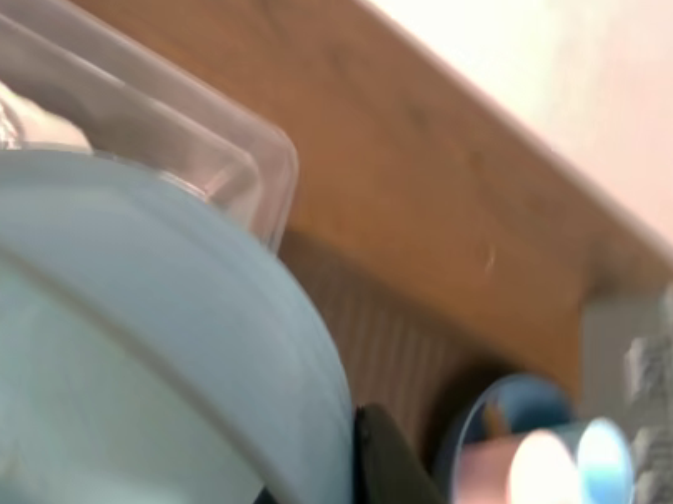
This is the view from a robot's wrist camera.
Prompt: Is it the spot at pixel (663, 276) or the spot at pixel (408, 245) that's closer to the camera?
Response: The spot at pixel (408, 245)

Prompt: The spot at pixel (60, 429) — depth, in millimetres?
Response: 122 mm

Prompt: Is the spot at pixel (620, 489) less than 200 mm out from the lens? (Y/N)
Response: N

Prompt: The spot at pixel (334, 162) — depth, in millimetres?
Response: 486 mm

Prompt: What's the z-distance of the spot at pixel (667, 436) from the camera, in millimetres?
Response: 510 mm

